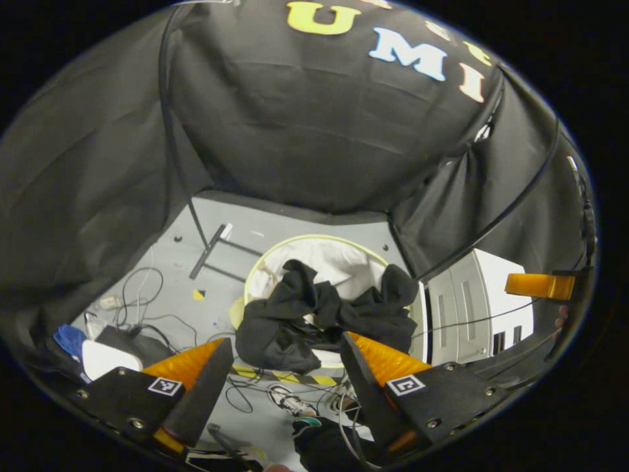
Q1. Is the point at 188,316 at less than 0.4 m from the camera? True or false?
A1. false

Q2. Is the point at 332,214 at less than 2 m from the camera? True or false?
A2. true

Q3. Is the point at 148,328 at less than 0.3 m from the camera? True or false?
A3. false

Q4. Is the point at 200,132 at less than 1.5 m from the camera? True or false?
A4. true

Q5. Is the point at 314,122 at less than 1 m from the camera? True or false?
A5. true

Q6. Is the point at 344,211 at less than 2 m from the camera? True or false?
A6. true

